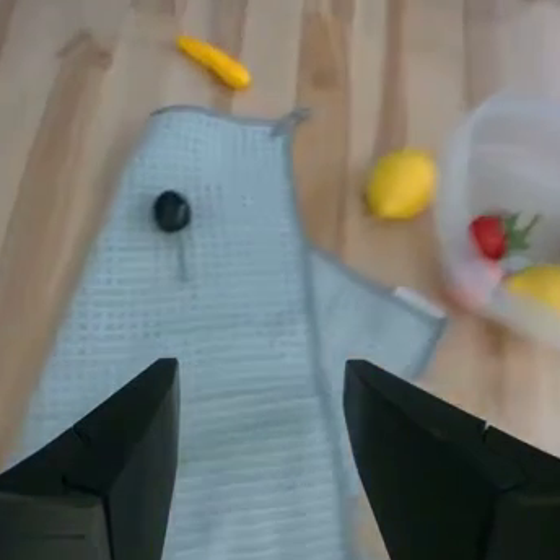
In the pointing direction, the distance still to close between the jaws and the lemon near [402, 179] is 236 millimeters.
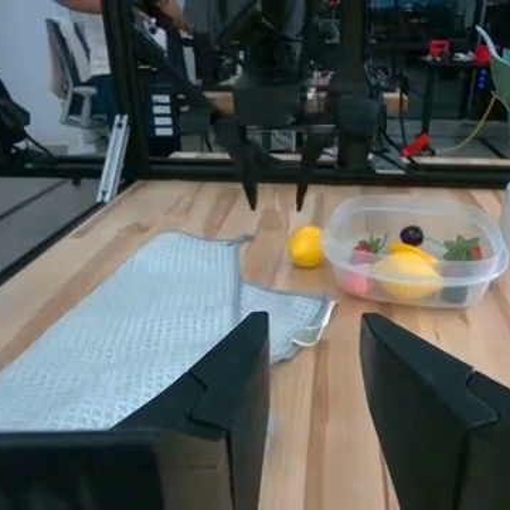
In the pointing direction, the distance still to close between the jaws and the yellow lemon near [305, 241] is 345 millimeters.
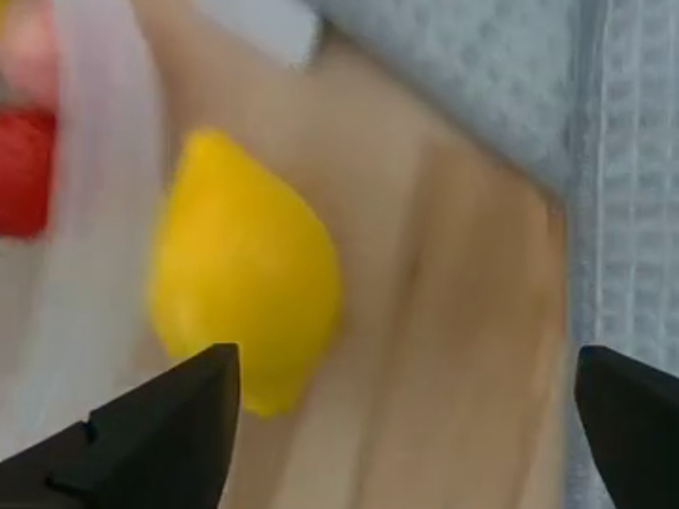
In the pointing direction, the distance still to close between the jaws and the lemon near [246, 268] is 18 millimeters.
